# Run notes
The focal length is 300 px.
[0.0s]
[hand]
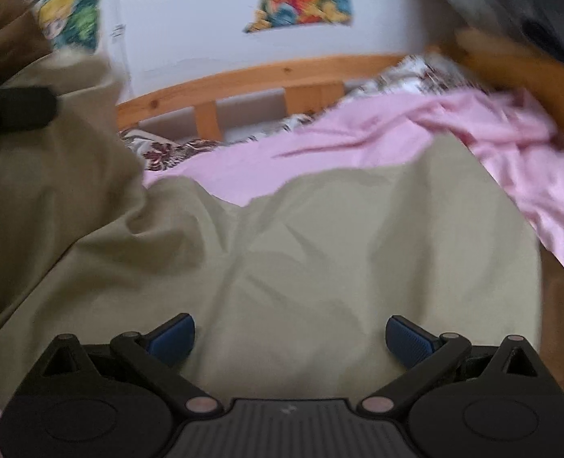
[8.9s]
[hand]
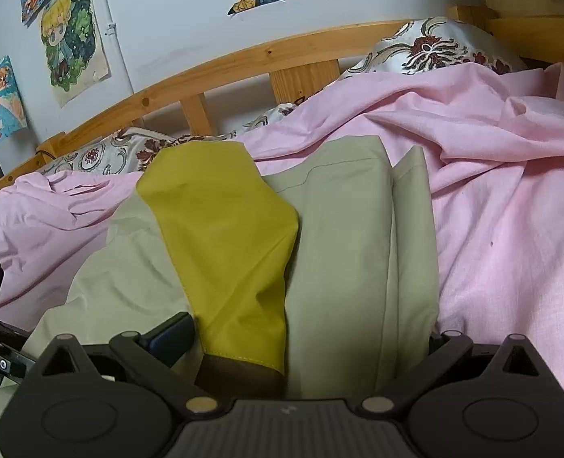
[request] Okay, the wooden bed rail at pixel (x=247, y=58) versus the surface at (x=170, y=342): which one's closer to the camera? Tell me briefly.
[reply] That would be the surface at (x=170, y=342).
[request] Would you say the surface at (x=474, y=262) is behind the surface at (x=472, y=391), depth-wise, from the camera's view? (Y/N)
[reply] Y.
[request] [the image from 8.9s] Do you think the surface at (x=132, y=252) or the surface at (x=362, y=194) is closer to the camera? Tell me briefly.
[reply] It's the surface at (x=362, y=194).
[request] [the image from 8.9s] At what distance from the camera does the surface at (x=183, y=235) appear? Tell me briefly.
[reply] Estimated at 0.164 metres.
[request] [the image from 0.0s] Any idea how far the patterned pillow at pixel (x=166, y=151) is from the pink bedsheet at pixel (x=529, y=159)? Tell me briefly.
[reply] It comes to 0.605 metres.
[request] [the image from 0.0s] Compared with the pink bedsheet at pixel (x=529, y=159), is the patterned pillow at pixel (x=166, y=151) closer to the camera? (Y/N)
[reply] N.
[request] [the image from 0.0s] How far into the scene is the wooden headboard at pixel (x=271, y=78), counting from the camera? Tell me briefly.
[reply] Roughly 0.533 metres.
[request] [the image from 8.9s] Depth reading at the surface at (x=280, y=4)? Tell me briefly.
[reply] The surface at (x=280, y=4) sits about 0.443 metres away.
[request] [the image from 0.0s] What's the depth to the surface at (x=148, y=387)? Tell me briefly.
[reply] Depth: 0.061 metres.
